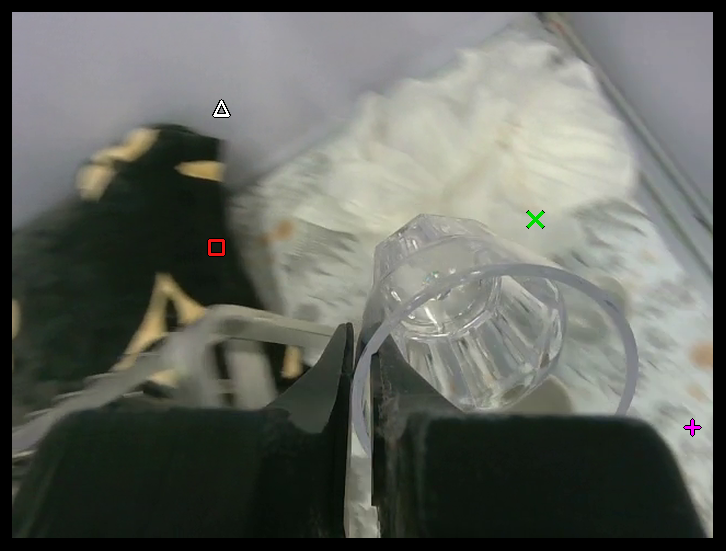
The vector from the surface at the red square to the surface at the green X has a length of 42 centimetres.
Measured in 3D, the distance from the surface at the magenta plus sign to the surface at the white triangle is 72 centimetres.
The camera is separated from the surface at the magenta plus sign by 44 centimetres.
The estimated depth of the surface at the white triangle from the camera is 64 centimetres.
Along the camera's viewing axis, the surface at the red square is 59 centimetres out.
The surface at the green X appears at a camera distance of 52 centimetres.
